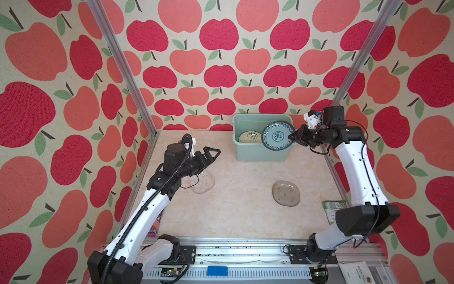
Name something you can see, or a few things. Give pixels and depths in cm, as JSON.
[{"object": "grey glass plate", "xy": [285, 193], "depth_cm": 94.1}]
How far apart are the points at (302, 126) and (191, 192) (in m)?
0.65
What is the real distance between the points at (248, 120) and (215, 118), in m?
0.24
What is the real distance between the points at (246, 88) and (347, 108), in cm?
58.7
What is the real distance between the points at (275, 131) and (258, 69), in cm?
38.7
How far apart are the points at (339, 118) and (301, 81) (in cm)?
51.8
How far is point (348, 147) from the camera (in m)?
0.49
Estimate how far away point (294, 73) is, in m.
0.96
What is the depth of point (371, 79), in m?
0.83
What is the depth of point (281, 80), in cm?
99.5
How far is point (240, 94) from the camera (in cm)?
105.4
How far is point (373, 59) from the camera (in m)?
0.81
